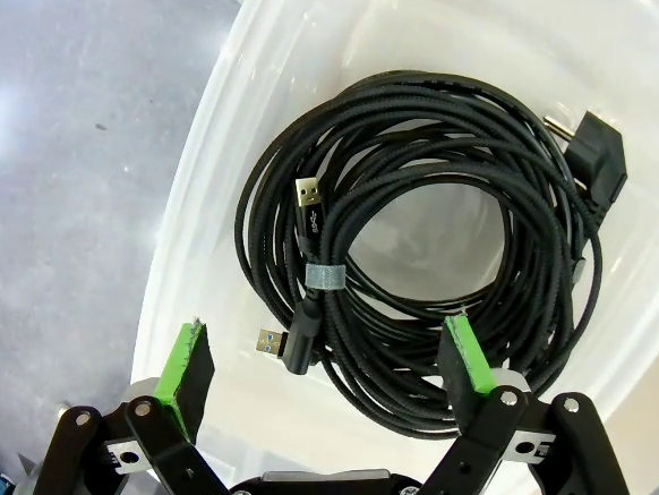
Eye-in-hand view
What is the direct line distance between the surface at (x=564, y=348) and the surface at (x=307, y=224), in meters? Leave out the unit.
0.150
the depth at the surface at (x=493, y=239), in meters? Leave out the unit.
0.239
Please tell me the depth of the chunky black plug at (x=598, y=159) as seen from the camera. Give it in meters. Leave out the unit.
0.176
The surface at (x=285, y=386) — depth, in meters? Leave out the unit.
0.305
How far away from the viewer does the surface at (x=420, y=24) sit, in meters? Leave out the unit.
0.205
